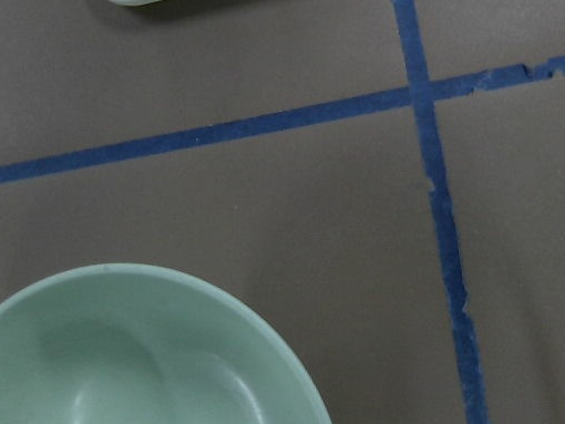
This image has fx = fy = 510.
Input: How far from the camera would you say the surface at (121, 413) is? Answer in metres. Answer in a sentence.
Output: Relative to the camera, the surface at (121, 413) sits at a depth of 0.201 m.
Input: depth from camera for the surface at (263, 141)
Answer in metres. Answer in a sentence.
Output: From where the picture was taken, the surface at (263, 141) is about 0.257 m away.
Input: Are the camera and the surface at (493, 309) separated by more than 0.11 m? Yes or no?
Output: Yes.
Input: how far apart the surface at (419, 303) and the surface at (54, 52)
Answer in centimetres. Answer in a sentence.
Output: distance from the surface at (419, 303) to the surface at (54, 52) is roughly 23.7 cm
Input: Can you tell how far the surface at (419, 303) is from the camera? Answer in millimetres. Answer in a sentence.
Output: The surface at (419, 303) has a depth from the camera of 232 mm.
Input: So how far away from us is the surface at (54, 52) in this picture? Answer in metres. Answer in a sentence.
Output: The surface at (54, 52) sits 0.289 m from the camera.
